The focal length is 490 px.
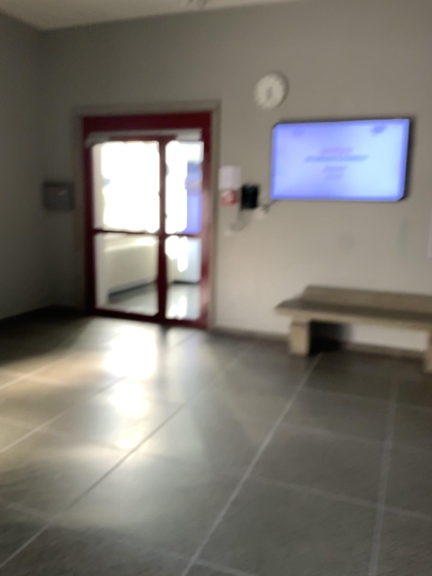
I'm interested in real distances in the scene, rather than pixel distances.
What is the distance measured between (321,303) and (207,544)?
3124 mm

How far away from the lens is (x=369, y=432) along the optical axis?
308 centimetres

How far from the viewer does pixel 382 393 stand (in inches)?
147

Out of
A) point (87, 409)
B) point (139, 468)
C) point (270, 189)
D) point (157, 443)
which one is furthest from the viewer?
point (270, 189)

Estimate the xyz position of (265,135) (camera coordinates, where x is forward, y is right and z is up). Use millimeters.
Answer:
(4996, 496, 1545)

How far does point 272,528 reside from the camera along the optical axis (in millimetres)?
2160

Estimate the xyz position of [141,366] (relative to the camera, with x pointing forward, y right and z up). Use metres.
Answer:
(4.24, -0.65, -0.70)

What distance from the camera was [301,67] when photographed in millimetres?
4762

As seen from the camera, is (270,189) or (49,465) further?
(270,189)

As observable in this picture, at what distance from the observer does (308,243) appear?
4980mm

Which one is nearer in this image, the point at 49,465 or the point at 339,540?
the point at 339,540

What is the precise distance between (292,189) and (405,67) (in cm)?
145

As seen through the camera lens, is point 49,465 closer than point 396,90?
Yes

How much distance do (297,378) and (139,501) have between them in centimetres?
203

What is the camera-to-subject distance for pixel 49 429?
3051mm

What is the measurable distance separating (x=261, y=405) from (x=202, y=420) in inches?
19.3

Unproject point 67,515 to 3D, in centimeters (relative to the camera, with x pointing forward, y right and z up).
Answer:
(224, -68, -105)

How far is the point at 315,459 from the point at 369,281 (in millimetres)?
2485

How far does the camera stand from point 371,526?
218 cm

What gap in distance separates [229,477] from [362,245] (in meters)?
2.96

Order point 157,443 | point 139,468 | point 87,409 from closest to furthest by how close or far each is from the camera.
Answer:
point 139,468 < point 157,443 < point 87,409

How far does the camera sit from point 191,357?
4.55 meters

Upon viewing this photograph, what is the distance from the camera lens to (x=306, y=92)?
4758 mm
